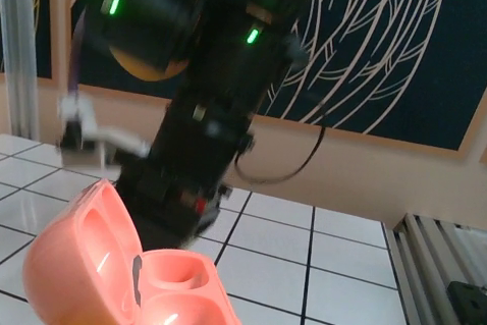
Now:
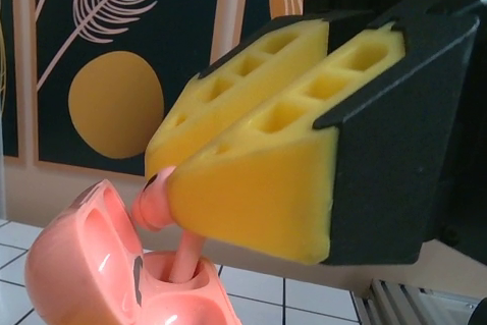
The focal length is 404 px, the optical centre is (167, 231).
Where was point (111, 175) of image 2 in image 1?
[143, 98]
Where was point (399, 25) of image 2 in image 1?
out of view
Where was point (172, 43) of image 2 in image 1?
out of view
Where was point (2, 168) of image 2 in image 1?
[35, 90]
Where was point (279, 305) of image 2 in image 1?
[307, 230]
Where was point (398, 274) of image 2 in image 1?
[435, 210]
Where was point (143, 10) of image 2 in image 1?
out of view
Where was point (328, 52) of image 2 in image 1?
out of view
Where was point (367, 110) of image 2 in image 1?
moved
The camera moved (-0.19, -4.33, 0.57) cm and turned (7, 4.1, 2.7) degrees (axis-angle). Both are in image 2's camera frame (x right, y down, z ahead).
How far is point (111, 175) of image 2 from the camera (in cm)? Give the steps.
Same point in image 1: (143, 98)
Lens distortion: small
With the camera's turn undone = (143, 98) rotated by (-7, -4.1, -2.7) degrees = (110, 152)
Disparity in y = 152 - 175 = -23 px
Pixels from centre = 152 - 231 = -79 px
Depth = (focal length * move down - pixels from centre * move ahead) / disparity = (404 * (-4.33) - (-79) * 0.57) / (-23) = (-1749.32 - (-45.03)) / (-23) = -1704.29 / (-23) = 74.1 cm
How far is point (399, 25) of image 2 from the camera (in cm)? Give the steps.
Same point in image 1: out of view, so can't triangulate
Depth by eye ~ 9.0 cm
